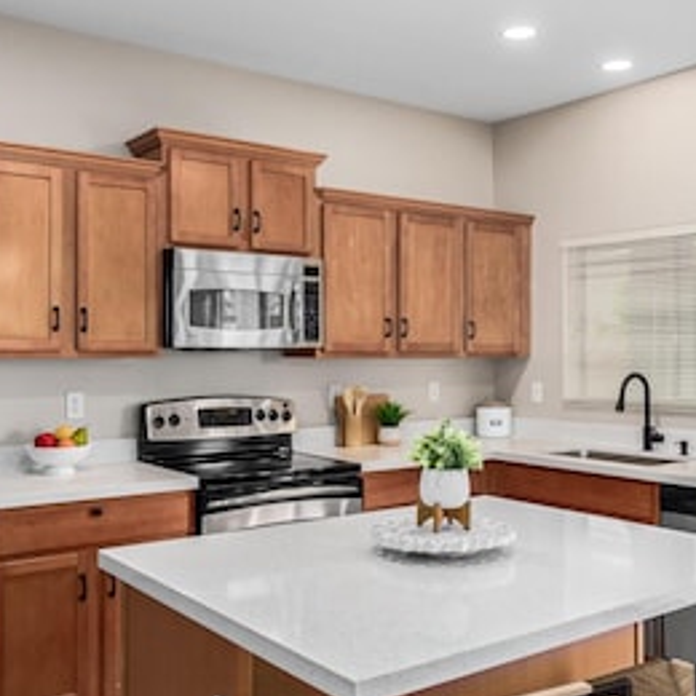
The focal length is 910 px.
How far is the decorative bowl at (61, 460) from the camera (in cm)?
358.6
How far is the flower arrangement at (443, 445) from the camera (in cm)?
222.1
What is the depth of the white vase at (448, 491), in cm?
224.2
